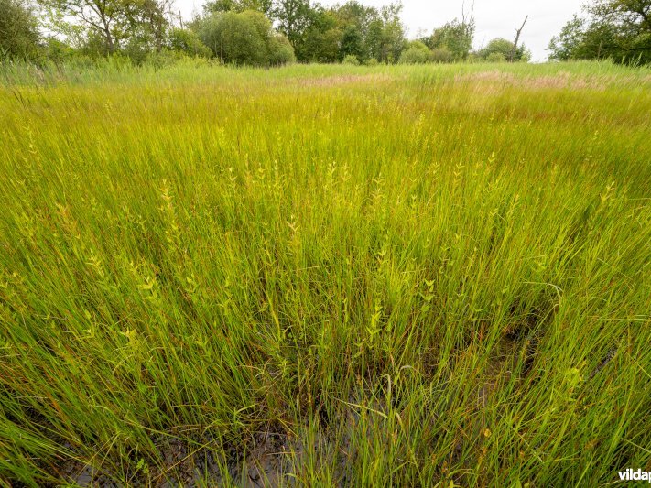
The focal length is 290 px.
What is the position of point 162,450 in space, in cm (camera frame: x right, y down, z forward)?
(-57, 73, 101)

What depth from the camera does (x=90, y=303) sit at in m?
1.34

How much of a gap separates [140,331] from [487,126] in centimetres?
388

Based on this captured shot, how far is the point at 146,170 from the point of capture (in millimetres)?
2253

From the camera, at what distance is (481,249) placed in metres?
1.54

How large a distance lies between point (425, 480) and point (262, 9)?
49.4 meters

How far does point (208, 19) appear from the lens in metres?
20.8

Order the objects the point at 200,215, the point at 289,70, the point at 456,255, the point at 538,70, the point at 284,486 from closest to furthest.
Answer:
the point at 284,486
the point at 456,255
the point at 200,215
the point at 538,70
the point at 289,70

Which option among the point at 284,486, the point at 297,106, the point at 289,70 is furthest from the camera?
the point at 289,70

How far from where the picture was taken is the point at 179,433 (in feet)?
3.37

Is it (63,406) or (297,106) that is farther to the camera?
(297,106)

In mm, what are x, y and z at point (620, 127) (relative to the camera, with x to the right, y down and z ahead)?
(3396, -1340, 3372)

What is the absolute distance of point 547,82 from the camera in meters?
6.95

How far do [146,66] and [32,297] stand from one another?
11.4 meters

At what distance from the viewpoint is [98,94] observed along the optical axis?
4.79 m

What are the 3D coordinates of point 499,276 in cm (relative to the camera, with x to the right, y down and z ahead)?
(83, 16, 139)

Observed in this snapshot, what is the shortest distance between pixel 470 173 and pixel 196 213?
187 centimetres

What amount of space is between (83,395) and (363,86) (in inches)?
296

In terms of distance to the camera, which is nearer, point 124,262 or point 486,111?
point 124,262

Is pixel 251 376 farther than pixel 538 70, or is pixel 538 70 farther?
pixel 538 70

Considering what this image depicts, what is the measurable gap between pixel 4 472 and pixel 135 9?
28.9 meters

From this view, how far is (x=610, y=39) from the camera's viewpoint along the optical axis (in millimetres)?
24753

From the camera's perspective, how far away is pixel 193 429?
1.00 metres
